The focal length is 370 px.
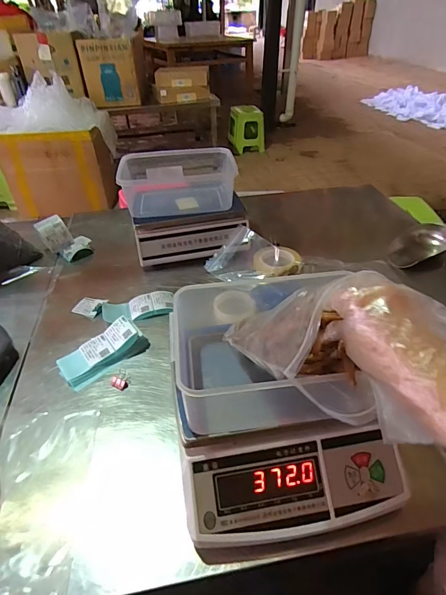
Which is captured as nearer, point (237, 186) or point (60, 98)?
point (60, 98)

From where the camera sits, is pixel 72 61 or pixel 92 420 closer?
pixel 92 420

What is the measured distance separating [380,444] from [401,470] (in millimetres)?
36

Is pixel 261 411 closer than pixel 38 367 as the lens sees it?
Yes

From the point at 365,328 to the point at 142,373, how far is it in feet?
1.511

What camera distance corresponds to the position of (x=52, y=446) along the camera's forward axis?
0.539m

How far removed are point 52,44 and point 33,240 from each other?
6.165 feet

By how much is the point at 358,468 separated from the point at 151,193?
778 millimetres

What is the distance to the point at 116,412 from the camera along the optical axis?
58.9cm

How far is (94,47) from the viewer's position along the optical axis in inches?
90.19

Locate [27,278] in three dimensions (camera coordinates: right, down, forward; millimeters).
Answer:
(-495, -49, 925)

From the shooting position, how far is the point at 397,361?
25.9cm

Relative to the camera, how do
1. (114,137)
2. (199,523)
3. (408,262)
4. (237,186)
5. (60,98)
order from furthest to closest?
(237,186) > (114,137) > (60,98) > (408,262) > (199,523)

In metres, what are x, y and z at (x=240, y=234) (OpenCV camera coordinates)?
(0.043, -0.151, 0.871)

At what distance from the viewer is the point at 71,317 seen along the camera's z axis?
0.756 m

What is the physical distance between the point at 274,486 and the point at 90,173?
205.1 centimetres

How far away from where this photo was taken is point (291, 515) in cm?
42.8

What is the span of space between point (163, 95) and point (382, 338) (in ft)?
8.709

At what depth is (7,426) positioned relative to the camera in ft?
1.855

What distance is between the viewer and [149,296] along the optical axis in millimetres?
787

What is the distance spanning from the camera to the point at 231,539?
0.415 m

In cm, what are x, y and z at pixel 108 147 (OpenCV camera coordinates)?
(-68.8, -89.8, 219.6)

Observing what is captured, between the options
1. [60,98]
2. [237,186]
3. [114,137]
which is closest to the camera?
[60,98]
